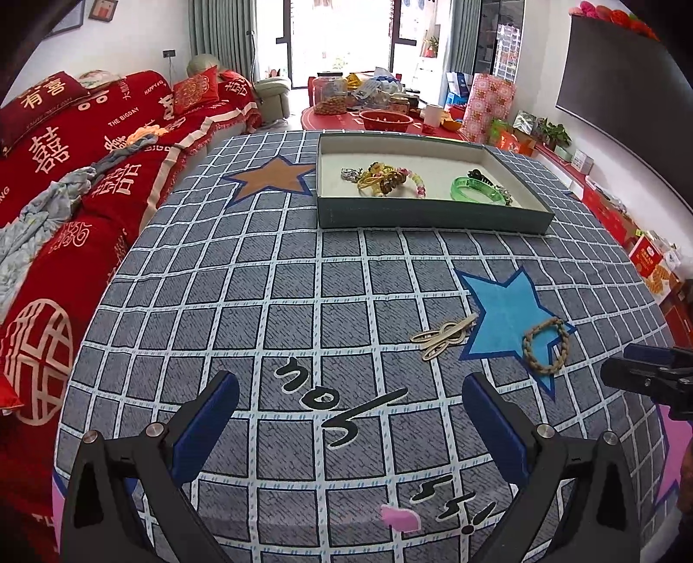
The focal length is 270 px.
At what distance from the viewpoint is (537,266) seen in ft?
0.773

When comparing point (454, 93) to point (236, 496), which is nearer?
point (236, 496)

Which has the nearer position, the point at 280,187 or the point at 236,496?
the point at 236,496

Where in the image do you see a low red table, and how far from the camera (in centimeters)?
(326, 123), 89.3 centimeters

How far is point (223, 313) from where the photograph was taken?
19.0 centimetres

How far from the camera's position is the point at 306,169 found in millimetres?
343

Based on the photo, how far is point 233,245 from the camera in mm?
238

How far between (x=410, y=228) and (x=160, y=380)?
0.858 ft

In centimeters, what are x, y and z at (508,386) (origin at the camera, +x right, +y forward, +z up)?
(11.2, 15.6, -6.3)

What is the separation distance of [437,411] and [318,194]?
21.0 cm

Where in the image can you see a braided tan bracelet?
(546, 344)

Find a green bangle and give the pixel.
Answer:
(477, 190)

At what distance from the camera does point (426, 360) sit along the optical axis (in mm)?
170

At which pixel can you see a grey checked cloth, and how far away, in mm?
(260,282), 211 mm

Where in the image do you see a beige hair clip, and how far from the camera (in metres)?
(444, 336), 0.180 metres

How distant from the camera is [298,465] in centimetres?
12.7

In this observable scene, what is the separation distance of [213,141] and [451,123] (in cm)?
125.8

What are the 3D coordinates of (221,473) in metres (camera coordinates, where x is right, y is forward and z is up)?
(-0.075, 0.118, -0.104)

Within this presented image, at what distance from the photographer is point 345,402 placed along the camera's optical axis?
0.153m

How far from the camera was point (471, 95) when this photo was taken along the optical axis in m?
1.813

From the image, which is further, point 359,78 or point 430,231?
point 359,78

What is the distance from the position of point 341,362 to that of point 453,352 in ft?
0.257

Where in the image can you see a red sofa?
(85, 144)
